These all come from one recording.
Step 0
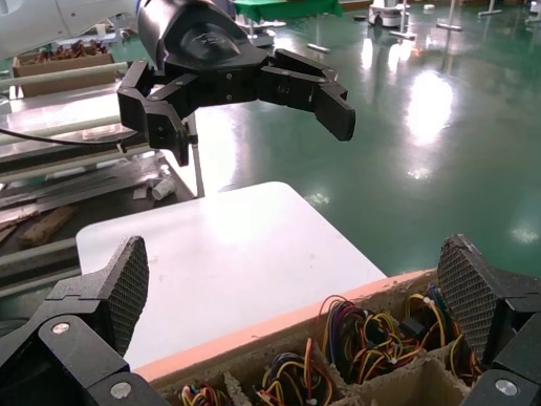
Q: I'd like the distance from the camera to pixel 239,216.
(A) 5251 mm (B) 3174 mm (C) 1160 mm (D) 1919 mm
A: (C) 1160 mm
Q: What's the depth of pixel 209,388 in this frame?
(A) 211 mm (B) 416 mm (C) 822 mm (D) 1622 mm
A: (B) 416 mm
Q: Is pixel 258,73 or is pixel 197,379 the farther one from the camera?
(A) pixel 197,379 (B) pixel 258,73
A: (A) pixel 197,379
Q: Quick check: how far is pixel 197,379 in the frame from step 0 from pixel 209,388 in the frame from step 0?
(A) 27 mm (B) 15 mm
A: (B) 15 mm
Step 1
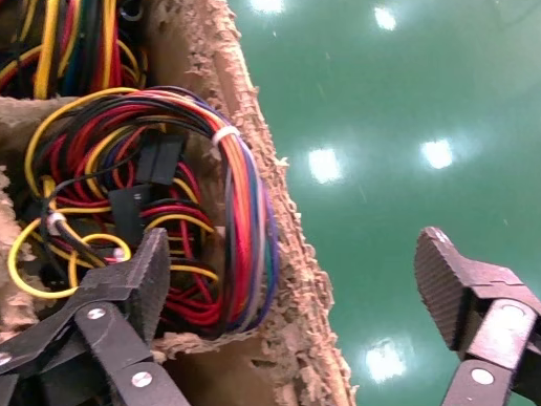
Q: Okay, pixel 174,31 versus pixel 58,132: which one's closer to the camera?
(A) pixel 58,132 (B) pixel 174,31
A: (A) pixel 58,132
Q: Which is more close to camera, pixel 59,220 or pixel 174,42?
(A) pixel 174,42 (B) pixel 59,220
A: (B) pixel 59,220
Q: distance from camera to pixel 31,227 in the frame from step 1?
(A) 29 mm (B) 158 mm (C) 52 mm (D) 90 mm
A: (B) 158 mm
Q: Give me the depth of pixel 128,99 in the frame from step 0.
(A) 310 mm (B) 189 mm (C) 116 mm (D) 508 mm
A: (A) 310 mm
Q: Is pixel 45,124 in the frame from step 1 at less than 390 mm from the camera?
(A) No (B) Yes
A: (B) Yes
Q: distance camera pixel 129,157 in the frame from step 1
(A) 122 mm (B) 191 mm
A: (B) 191 mm
